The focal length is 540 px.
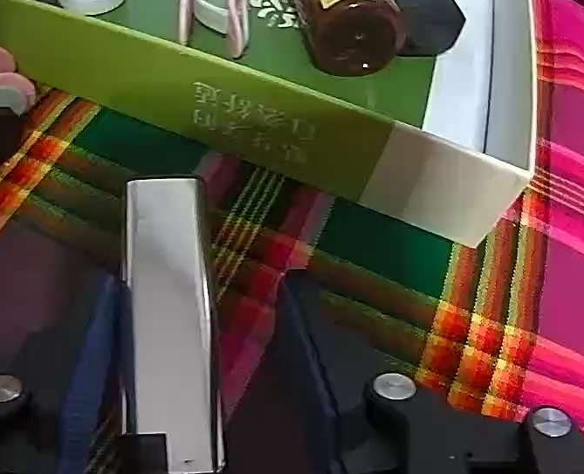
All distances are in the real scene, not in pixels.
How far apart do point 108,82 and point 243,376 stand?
88mm

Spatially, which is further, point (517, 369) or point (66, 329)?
point (517, 369)

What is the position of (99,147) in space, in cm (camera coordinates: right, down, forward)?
(-5.5, -2.5, 14.5)

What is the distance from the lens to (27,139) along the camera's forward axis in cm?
14.3

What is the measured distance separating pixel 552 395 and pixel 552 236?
50 millimetres

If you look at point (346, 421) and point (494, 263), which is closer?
point (346, 421)

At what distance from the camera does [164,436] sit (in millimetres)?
101

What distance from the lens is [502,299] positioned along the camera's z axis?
5.56 inches

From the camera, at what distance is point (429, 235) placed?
149 mm

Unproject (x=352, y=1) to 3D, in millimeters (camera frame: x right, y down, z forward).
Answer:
(20, -69, 148)

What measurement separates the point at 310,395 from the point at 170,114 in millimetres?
90

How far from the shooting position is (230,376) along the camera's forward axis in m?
0.12

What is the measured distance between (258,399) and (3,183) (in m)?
0.09

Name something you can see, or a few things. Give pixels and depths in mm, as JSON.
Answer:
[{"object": "silver metal bar", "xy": [173, 315], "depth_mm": 114}, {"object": "green box", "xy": [126, 63], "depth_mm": 132}]

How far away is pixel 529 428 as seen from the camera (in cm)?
7.6

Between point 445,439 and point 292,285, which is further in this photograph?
point 292,285

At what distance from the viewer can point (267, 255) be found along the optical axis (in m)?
0.14

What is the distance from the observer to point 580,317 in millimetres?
142
